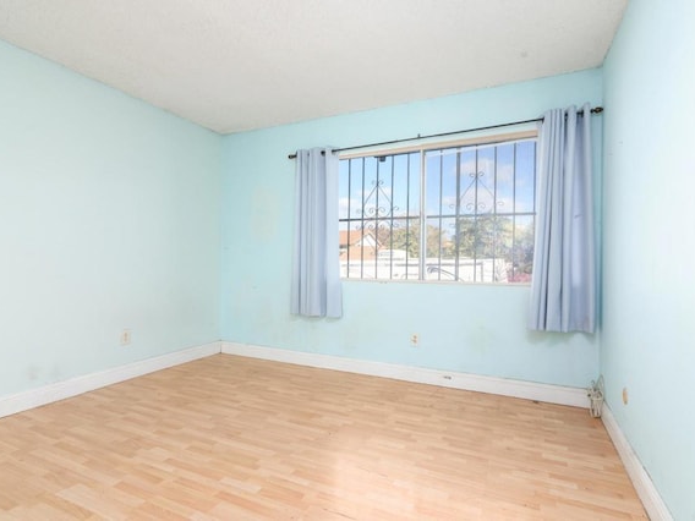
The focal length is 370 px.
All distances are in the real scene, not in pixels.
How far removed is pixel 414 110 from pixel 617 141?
1.59 meters

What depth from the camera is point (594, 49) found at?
8.18 feet

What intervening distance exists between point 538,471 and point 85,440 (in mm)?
2436

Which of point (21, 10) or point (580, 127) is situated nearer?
point (21, 10)

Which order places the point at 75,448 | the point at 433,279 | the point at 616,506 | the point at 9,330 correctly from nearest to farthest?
the point at 616,506
the point at 75,448
the point at 9,330
the point at 433,279

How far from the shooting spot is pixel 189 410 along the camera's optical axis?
2.55m

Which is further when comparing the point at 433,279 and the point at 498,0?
the point at 433,279

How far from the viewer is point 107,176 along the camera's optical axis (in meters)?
3.03

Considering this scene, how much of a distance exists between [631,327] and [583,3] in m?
1.76

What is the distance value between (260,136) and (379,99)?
1459mm

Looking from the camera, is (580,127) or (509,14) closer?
(509,14)

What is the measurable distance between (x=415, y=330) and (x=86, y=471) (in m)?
2.42

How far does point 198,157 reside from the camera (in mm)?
3936

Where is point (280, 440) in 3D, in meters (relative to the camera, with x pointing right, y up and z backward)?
(-0.39, -1.04, -2.14)

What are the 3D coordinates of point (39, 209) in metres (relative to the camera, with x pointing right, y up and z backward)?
(-2.18, 0.36, -2.58)

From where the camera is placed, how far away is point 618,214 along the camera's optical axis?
223 cm

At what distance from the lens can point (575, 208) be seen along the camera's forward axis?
265 centimetres

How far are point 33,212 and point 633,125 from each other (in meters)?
3.74

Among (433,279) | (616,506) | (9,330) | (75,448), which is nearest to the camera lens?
(616,506)

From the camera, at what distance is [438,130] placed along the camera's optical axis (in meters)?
3.21

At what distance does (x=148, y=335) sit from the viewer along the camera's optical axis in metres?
3.39

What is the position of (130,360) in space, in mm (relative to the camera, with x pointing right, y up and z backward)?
(-1911, -875, -3220)

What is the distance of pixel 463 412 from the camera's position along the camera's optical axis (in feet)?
8.48
